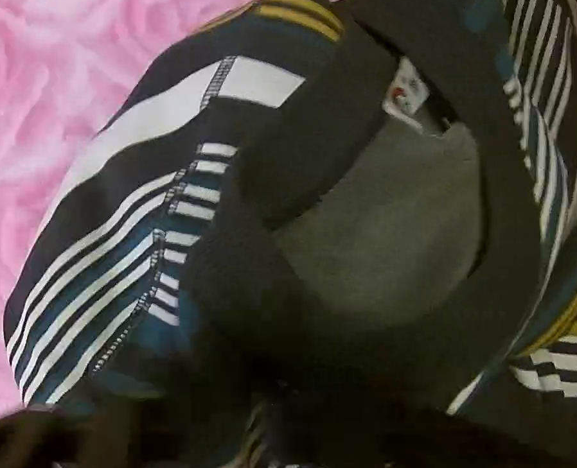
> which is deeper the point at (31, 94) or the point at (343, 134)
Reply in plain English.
Farther: the point at (31, 94)
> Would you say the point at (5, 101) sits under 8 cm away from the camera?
no
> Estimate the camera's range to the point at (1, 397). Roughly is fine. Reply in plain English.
Approximately 15 cm.
